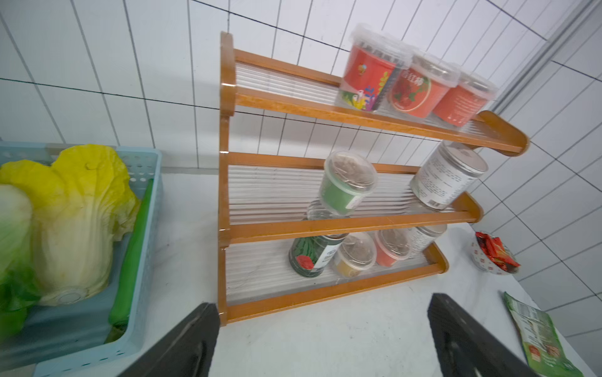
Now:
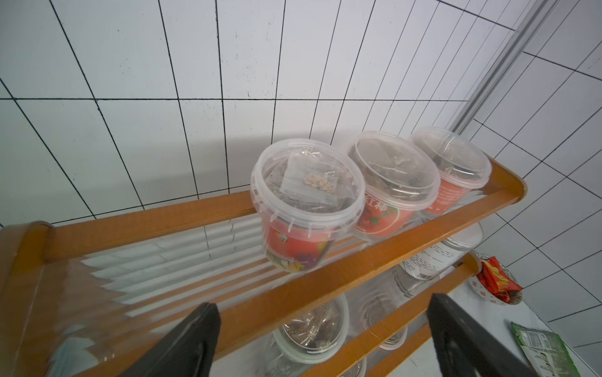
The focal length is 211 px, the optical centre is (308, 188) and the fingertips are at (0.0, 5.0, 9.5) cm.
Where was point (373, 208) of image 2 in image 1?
[413, 83]
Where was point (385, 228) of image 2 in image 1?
[418, 105]
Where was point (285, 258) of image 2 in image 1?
[356, 92]
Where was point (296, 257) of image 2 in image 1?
[365, 90]
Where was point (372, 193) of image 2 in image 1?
[415, 67]
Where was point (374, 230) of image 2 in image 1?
[409, 106]
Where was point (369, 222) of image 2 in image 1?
[407, 98]
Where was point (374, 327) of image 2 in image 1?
[390, 216]
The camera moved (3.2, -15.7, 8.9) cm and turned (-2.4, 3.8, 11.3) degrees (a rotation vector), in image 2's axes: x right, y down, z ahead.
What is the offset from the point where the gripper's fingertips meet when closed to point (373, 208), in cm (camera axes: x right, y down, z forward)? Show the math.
Match in image 1: (413, 83)
Lens distortion: small, but non-square pixels can throw off triangulation
Depth by eye ≈ 15.6 cm
Right of the camera ≈ 4.8 cm
Down from the camera ≈ 1.3 cm
From the fingertips = (right, down, depth) − fingertips = (4.8, 1.3, 15.6) − (0.0, 5.0, 9.5) = (4.8, -3.7, 6.1) cm
Between the fingers? no
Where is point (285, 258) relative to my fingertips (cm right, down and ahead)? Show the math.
Match in image 1: (356, 92)
Lens distortion: small, but non-square pixels can throw off triangulation
Depth by eye ≈ 13.9 cm
Right of the camera ≈ -1.5 cm
Down from the camera ≈ 4.3 cm
From the fingertips = (right, down, depth) − fingertips = (-1.5, 4.3, 13.9) − (0.0, 5.0, 9.5) = (-1.5, -0.7, 4.4) cm
Between the fingers? no
